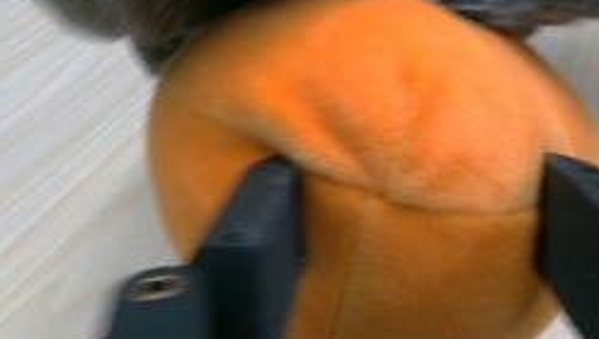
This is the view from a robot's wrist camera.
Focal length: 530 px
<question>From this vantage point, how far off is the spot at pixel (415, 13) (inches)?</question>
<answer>4.4in or so.</answer>
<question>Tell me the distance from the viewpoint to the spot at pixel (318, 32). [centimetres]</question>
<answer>Around 9.2cm.</answer>
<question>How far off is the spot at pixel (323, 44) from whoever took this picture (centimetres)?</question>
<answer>About 9.1cm from the camera.</answer>
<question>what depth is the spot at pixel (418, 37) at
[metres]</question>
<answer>0.100m.</answer>
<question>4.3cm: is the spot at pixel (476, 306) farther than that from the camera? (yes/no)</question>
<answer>yes</answer>
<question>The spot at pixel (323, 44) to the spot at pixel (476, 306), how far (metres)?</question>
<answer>approx 0.054m</answer>
